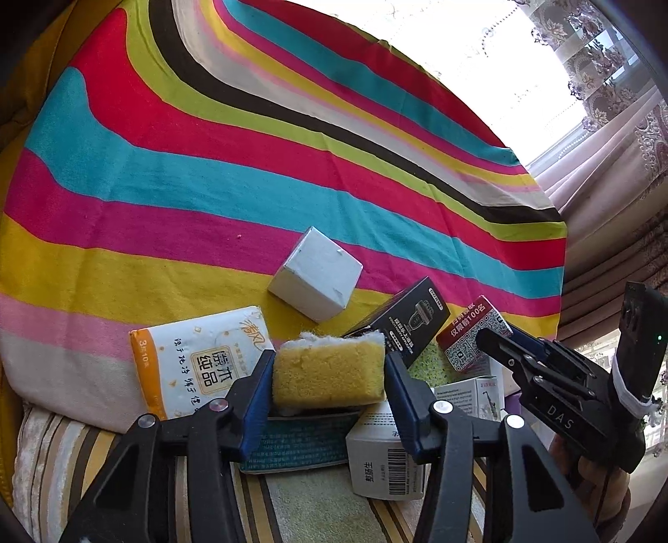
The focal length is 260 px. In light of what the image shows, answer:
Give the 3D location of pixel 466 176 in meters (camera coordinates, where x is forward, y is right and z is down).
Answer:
(0.501, 0.323, -0.265)

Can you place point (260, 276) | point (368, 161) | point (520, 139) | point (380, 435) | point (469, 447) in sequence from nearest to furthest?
1. point (469, 447)
2. point (380, 435)
3. point (260, 276)
4. point (368, 161)
5. point (520, 139)

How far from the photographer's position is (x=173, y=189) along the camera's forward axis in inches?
6.39

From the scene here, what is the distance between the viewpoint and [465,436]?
5.9 cm

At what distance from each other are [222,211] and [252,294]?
71 mm

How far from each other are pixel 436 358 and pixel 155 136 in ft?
1.06

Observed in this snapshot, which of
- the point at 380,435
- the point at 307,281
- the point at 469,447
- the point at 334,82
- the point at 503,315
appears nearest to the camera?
the point at 469,447

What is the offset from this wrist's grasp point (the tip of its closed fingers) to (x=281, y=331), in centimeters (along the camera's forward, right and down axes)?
(3.4, -3.1, -0.8)

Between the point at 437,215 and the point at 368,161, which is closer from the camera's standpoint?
the point at 368,161

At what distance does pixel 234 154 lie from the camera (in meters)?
0.21

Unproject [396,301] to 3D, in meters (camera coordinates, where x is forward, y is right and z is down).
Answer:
(0.171, 0.046, 0.008)

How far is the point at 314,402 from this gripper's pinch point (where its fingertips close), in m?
0.04

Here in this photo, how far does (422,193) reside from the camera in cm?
34.6

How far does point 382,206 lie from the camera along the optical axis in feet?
0.90

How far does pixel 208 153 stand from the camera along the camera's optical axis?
0.19 m

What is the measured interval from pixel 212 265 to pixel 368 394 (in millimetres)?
126

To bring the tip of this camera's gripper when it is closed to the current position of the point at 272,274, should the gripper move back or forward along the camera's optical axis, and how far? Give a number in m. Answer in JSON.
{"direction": "forward", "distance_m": 0.047}

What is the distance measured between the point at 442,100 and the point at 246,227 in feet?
1.87

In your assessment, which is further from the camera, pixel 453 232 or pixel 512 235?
pixel 512 235

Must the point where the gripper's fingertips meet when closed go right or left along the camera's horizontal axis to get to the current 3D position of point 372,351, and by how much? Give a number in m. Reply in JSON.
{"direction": "right", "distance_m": 0.018}

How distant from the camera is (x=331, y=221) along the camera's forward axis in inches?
8.91

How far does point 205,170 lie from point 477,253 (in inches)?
15.28

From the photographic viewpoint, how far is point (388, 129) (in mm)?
411

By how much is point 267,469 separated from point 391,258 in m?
0.20

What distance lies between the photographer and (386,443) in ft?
0.33

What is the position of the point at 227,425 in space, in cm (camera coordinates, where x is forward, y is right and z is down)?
(7.1, -3.3, 4.4)

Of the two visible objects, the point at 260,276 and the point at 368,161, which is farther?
the point at 368,161
